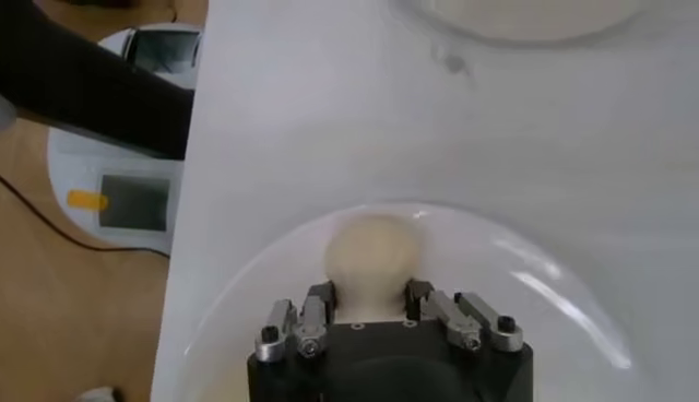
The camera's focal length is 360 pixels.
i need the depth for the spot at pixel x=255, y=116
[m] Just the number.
0.310
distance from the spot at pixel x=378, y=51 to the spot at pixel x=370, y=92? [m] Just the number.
0.038
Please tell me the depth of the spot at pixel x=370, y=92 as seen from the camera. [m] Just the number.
0.307
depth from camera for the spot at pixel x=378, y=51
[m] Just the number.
0.313
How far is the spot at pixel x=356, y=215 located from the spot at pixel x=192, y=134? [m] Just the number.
0.162
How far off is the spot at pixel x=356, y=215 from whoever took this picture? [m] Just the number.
0.275
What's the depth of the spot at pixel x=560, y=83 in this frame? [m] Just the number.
0.297
